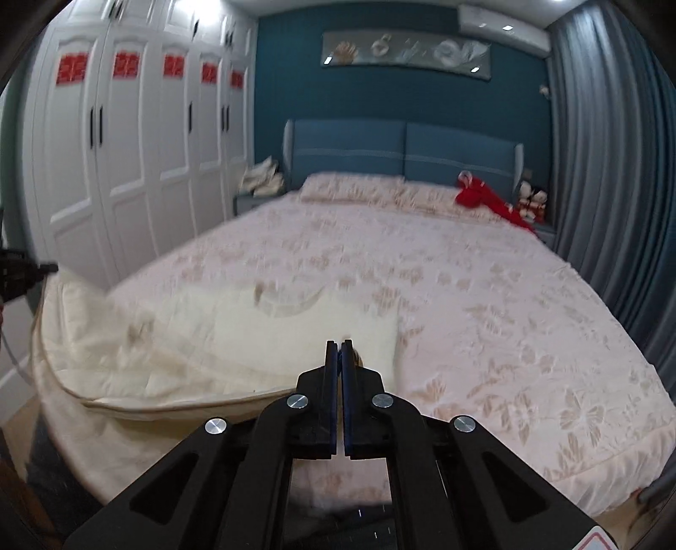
Query: distance camera the point at (280,295)
A rough figure will do.
Result: Maybe 66 cm.
Query: From this vantage point, how far off is the point at (462,218)? A rough figure will do.
Result: Maybe 145 cm.
Query: between the point at (293,93) and the point at (344,460) which is further from camera
Result: The point at (293,93) is farther.
Query: Does the point at (500,321) appear closer to the camera than the point at (396,275) in this picture? Return a boolean.
Result: true
